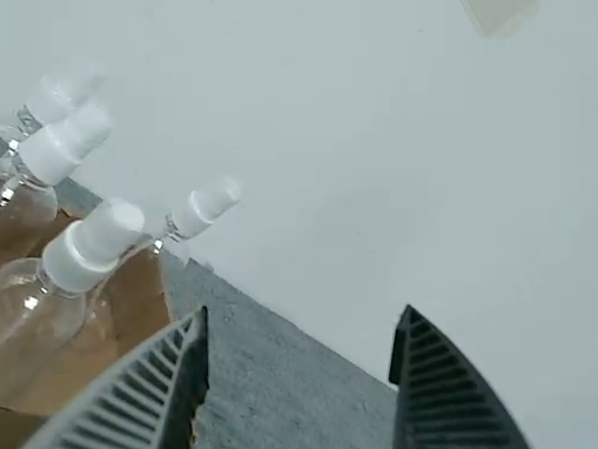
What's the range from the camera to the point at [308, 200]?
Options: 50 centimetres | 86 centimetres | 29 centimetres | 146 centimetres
50 centimetres
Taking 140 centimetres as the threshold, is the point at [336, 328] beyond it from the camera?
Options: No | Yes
No
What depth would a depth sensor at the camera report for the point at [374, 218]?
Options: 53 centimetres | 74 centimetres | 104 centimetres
53 centimetres
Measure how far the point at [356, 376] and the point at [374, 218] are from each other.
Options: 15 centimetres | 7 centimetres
15 centimetres
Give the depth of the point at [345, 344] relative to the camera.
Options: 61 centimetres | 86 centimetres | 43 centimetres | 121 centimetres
61 centimetres
